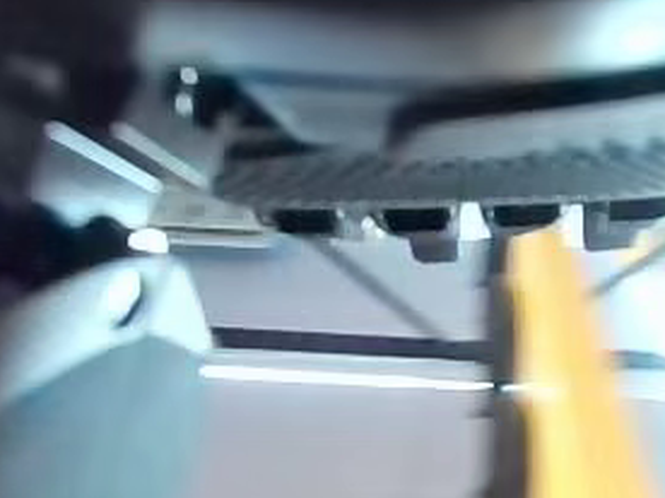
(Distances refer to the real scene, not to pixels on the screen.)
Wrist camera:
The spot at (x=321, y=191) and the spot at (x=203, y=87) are 1.7 centimetres apart.
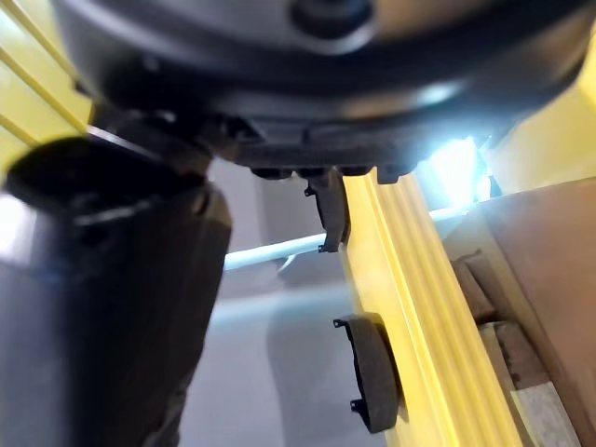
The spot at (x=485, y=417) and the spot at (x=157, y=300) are 23.5 centimetres apart.
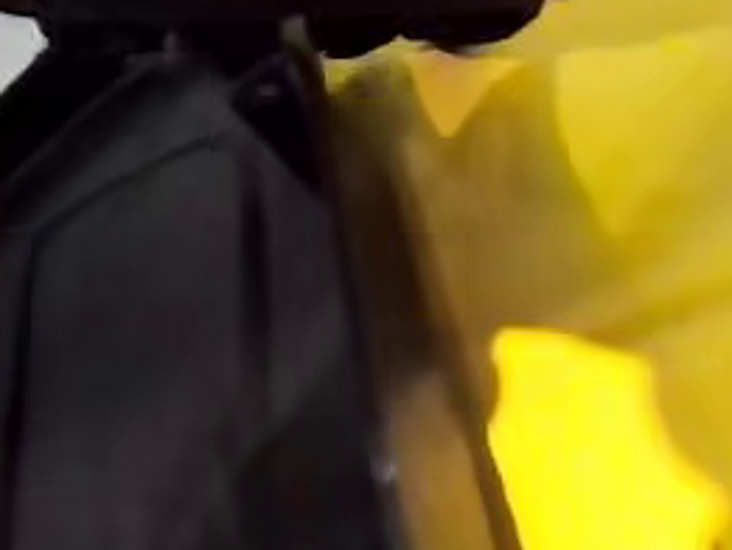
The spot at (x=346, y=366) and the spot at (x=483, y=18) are 4.8 centimetres apart.
